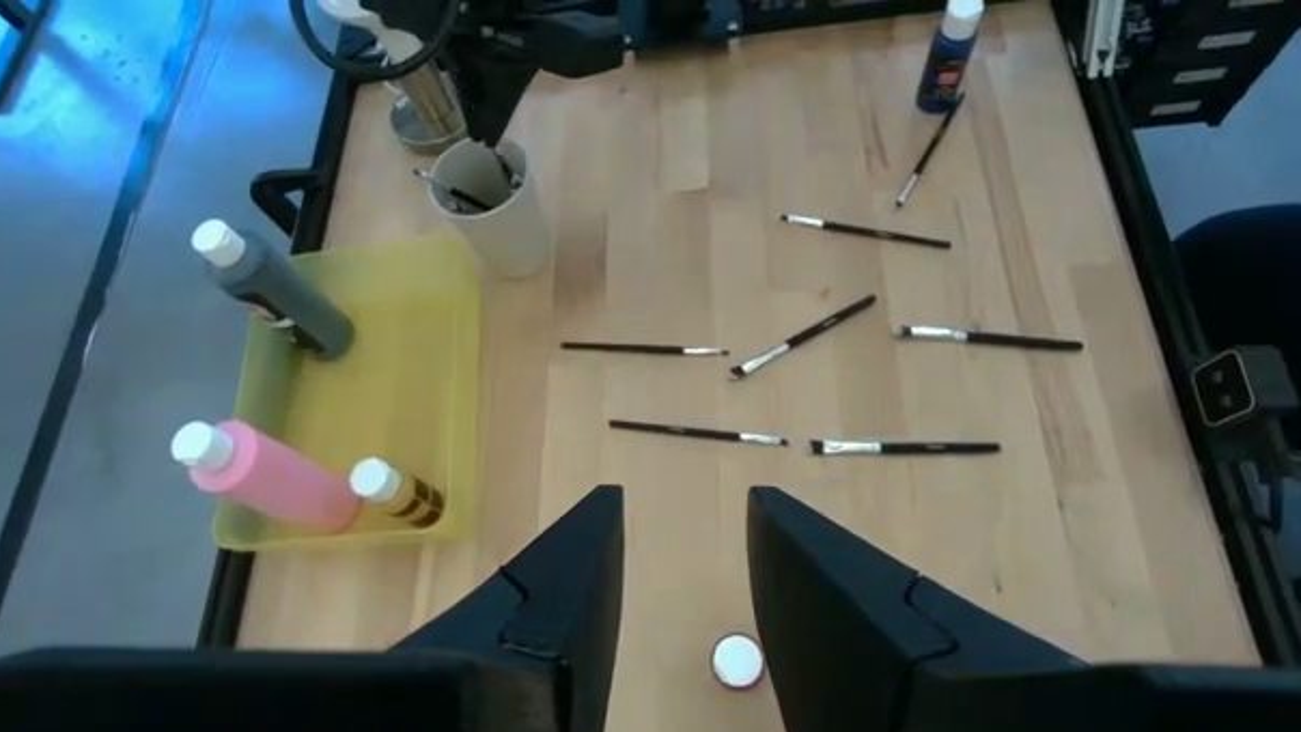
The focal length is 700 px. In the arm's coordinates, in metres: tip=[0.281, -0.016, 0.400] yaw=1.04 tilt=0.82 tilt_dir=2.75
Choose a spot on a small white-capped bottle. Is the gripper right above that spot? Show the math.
Small white-capped bottle: at (735, 662)
Spot straight below the gripper: (722, 674)
Offset right in the image ~ 0.008 m
Offset up in the image ~ 0.006 m
Image right, in the arm's axes = (cos(yaw), sin(yaw)) = (cos(1.04), sin(1.04)) = (0.506, 0.862)
Image up, in the arm's axes = (-sin(yaw), cos(yaw)) = (-0.862, 0.506)
Move = offset right * image right + offset up * image up = 0.008 * (0.506, 0.862) + 0.006 * (-0.862, 0.506) = (-0.001, 0.010) m
Target = tip + move = (0.281, -0.016) + (-0.001, 0.010) = (0.280, -0.006) m
Distance to move = sqrt((-0.001)**2 + 0.010**2) = 0.010 m
Lined up (within 0.02 m)? 0.010 < 0.02, so yes
